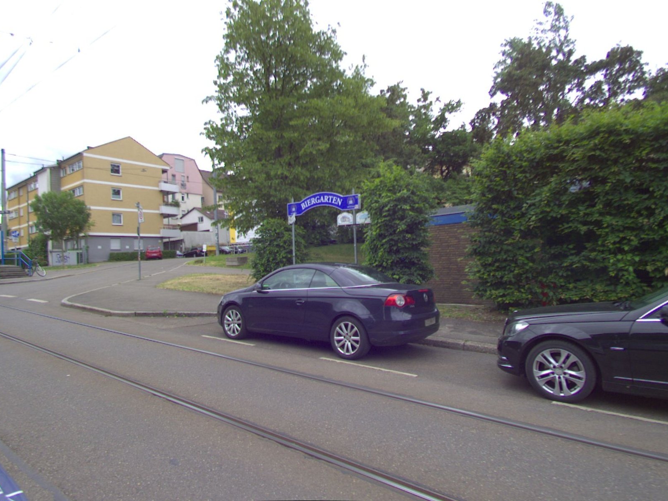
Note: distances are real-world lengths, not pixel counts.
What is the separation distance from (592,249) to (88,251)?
4664cm

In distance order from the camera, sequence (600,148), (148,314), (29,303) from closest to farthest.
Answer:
(600,148), (148,314), (29,303)

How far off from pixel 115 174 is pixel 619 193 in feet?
171

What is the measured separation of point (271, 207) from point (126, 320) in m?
6.26

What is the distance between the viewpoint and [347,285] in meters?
6.32

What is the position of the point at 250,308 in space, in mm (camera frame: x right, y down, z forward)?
(-1473, 993, 7268)

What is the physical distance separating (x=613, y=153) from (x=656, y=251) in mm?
2236

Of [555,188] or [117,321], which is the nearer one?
[555,188]

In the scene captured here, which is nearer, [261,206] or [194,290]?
[194,290]

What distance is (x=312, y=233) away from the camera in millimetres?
16995

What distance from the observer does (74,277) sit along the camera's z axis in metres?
25.8

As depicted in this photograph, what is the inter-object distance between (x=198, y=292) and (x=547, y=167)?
38.7 feet

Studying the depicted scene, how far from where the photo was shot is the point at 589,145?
7572 mm

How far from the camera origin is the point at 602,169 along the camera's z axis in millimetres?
7592

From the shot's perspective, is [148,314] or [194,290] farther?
[194,290]

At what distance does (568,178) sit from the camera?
312 inches

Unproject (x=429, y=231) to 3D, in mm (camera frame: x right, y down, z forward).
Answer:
(2292, -434, 10186)

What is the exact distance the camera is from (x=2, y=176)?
35.3m

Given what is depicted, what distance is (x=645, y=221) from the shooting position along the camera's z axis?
729 cm

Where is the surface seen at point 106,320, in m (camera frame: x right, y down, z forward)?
(-5.61, 1.69, 9.98)

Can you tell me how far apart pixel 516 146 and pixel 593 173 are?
60.5 inches

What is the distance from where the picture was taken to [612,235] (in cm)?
760

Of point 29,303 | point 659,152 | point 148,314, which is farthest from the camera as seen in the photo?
point 29,303
